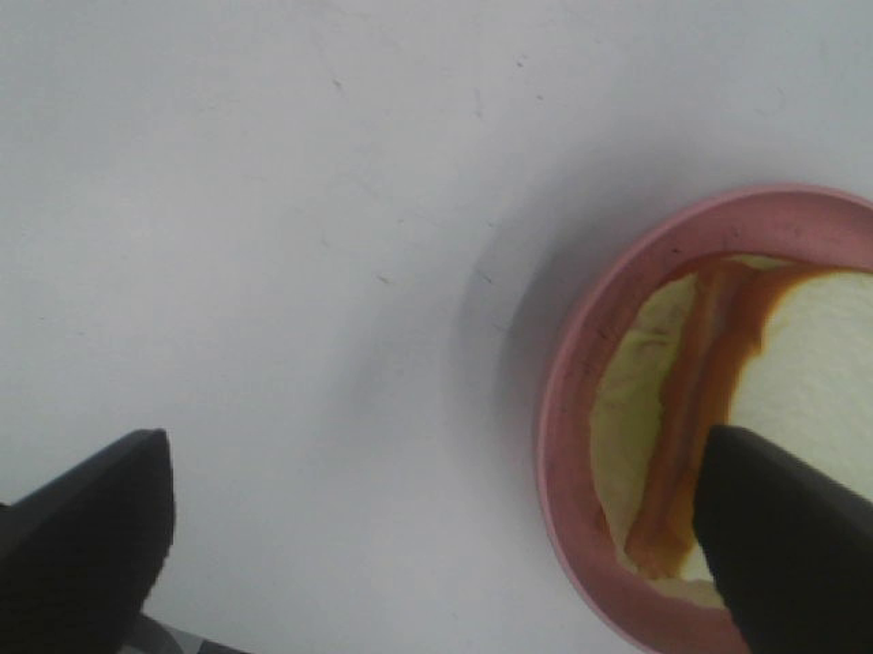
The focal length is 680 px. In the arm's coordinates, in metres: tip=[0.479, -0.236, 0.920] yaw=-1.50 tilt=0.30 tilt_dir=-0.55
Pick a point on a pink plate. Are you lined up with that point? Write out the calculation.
Pink plate: pixel (808, 224)
Going straight down, the gripper lands at: (356, 328)
Offset right in the picture ≈ 0.187 m
Offset up in the picture ≈ 0.044 m
Picture right, in the arm's axes = (cos(yaw), sin(yaw)) = (cos(-1.50), sin(-1.50)) = (0.071, -0.997)
Picture up, in the arm's axes = (-sin(yaw), cos(yaw)) = (0.997, 0.071)
Move = offset right * picture right + offset up * picture up = 0.187 * (0.071, -0.997) + 0.044 * (0.997, 0.071) = (0.057, -0.183) m
Goal = tip + move = (0.479, -0.236) + (0.057, -0.183) = (0.536, -0.419) m
Length of the move = sqrt(0.057^2 + (-0.183)^2) = 0.192 m
Lined up (within 0.02 m)? 0.192 >= 0.02, so no
